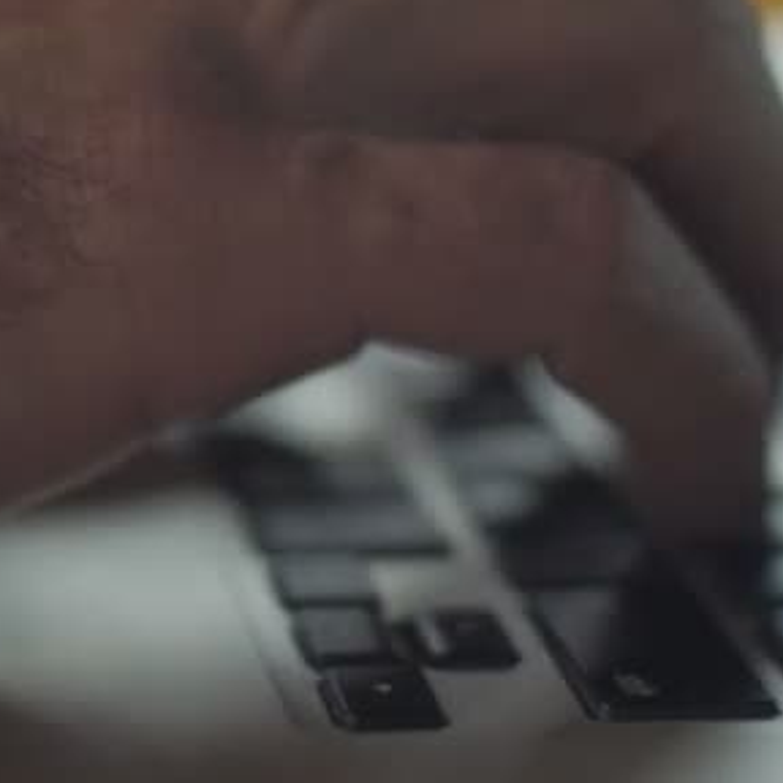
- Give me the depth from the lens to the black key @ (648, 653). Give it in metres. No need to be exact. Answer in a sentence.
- The distance between the lens and the black key @ (648, 653) is 0.29 m.
